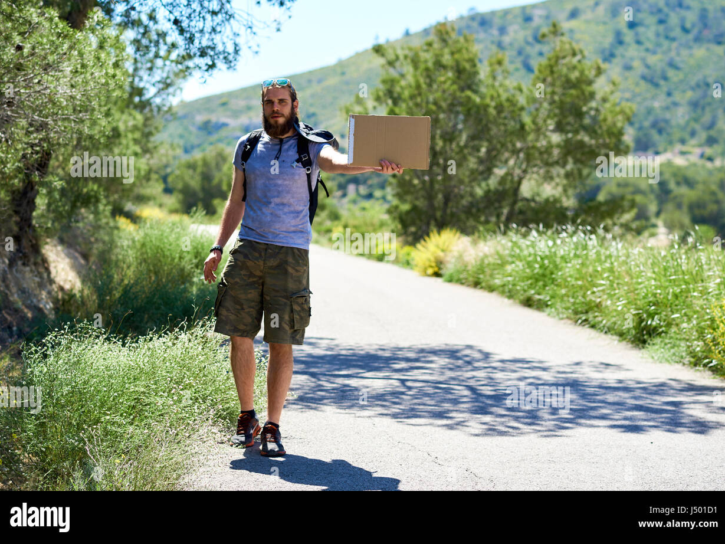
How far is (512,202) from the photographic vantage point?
110ft

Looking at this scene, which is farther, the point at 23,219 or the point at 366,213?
the point at 366,213

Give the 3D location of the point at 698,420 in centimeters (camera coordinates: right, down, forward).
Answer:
(258, 114, 614)

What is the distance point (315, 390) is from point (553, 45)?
3099 cm

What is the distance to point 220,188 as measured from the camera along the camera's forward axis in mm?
68647

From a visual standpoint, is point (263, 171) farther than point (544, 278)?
No

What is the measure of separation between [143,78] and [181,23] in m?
8.00

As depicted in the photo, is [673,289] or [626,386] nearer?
[626,386]

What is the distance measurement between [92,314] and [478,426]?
4.64 meters

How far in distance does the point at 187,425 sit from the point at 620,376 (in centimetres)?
475

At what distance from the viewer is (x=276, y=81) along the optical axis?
4.80 m

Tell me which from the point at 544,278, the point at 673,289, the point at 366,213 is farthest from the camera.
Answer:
the point at 366,213

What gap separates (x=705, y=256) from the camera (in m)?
9.80

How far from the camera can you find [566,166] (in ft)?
113

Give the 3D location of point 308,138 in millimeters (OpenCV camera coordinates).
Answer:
(-323, -791, 4755)

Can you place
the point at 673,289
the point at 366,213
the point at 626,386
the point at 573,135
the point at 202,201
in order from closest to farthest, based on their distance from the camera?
the point at 626,386, the point at 673,289, the point at 573,135, the point at 366,213, the point at 202,201

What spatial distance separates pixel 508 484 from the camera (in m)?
4.39

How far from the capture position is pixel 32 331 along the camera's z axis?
735 cm

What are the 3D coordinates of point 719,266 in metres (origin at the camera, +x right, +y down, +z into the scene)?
(4.15, -0.07, 9.27)

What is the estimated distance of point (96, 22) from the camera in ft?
26.9

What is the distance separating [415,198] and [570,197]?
294 inches

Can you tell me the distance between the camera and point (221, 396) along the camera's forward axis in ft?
17.8

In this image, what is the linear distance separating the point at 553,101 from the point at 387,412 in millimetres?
29735
